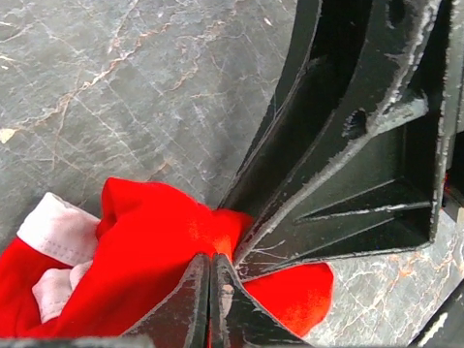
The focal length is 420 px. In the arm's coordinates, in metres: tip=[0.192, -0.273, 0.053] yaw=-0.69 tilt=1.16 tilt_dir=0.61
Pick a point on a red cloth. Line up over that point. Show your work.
Red cloth: pixel (159, 229)
Going straight down, the gripper lands at: (157, 271)
Error right in the image ≈ -0.022 m
Error up in the image ≈ 0.011 m
Image right, in the arm's axes = (cos(yaw), sin(yaw)) = (cos(-0.69), sin(-0.69)) = (0.771, -0.637)
Image up, in the arm's axes = (-sin(yaw), cos(yaw)) = (0.637, 0.771)
Move = error right · image right + error up · image up = -0.022 · (0.771, -0.637) + 0.011 · (0.637, 0.771) = (-0.010, 0.022) m
Target = tip + move = (0.192, -0.273) + (-0.010, 0.022) = (0.182, -0.251) m
Distance to move = √((-0.010)² + 0.022²) = 0.024 m
Lined up before the move (within 0.02 m)? 0.024 ≥ 0.02, so no
